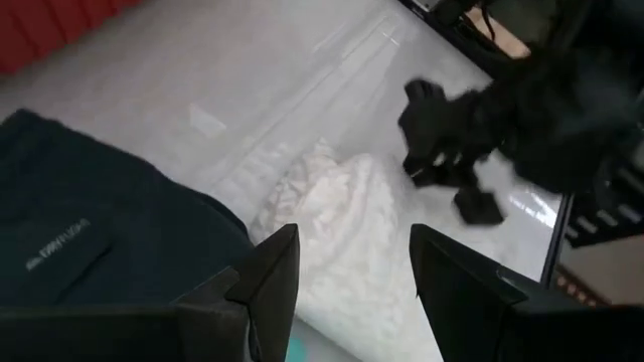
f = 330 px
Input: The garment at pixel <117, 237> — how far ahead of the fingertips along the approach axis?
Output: 12 centimeters
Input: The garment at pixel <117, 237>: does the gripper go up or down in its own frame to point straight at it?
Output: Down
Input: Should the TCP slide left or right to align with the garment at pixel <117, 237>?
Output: Left
